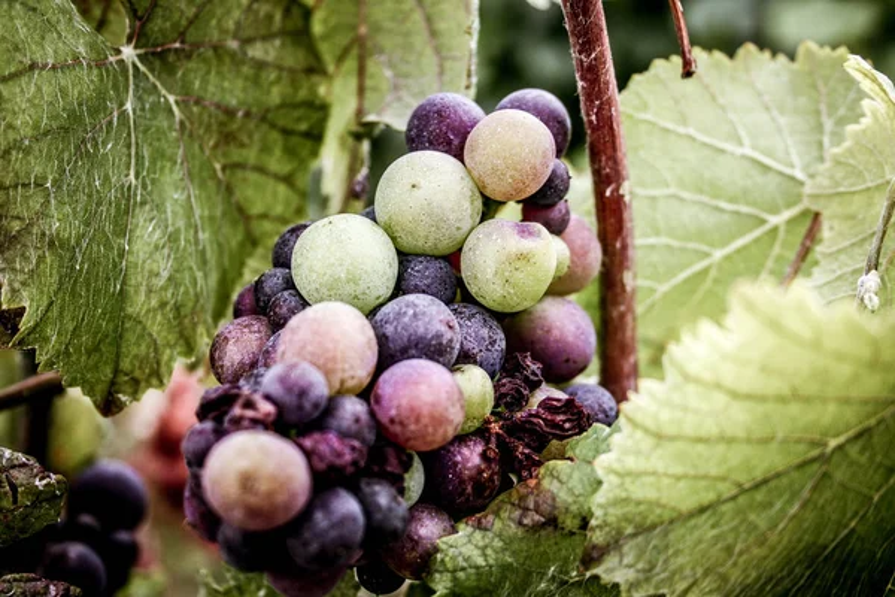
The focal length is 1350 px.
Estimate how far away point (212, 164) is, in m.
0.240
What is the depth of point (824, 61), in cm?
25.8
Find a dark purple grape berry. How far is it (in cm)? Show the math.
Pixel: (442, 124)
Opposite edges: (406, 141), (481, 108)
Span in the image = sqrt((481 - 406)^2 + (141 - 108)^2) = 82 px
Real span: about 1.2 cm
Distance from the camera = focal length * real span / span in the image = 1350 * 1.2 / 82 = 19.8 cm
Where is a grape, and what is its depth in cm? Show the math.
Pixel: (257, 479)
Opposite edges: (203, 472), (311, 488)
Span in the image = sqrt((311 - 203)^2 + (488 - 472)^2) = 109 px
Real span: about 1.2 cm
Distance from the camera = focal length * real span / span in the image = 1350 * 1.2 / 109 = 14.9 cm
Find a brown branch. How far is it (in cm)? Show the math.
Pixel: (803, 251)
Opposite edges: (785, 287), (819, 212)
Span in the image = sqrt((819 - 785)^2 + (287 - 212)^2) = 82 px
Real span: about 1.5 cm
Distance from the camera = focal length * real span / span in the image = 1350 * 1.5 / 82 = 24.7 cm
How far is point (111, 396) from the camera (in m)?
0.220
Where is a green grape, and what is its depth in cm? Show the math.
Pixel: (427, 203)
Opposite edges: (393, 163), (461, 245)
Span in the image = sqrt((461 - 393)^2 + (245 - 163)^2) = 107 px
Real span: about 1.5 cm
Distance from the camera = focal length * real span / span in the image = 1350 * 1.5 / 107 = 18.9 cm
